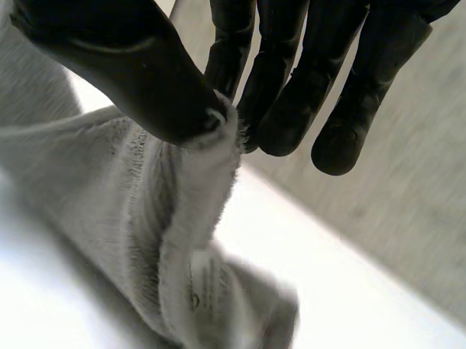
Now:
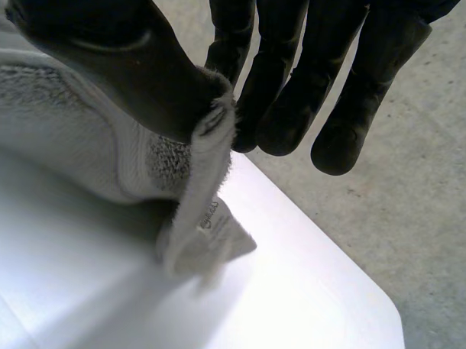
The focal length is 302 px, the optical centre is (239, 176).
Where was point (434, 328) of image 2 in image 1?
out of view
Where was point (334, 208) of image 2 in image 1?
[446, 281]
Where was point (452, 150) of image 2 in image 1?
out of view
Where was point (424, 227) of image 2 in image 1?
out of view
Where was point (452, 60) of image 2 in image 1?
out of view
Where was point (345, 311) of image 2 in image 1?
out of view
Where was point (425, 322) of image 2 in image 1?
out of view
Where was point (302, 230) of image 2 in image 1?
[415, 309]
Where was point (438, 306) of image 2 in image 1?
out of view
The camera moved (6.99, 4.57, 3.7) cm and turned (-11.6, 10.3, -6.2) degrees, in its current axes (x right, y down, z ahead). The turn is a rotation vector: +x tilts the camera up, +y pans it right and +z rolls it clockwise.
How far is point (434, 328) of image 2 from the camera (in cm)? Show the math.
Same point in image 1: out of view, so can't triangulate
Depth ≈ 60.4 cm
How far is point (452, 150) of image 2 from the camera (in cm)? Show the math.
Same point in image 1: out of view, so can't triangulate
Depth ≈ 53.9 cm
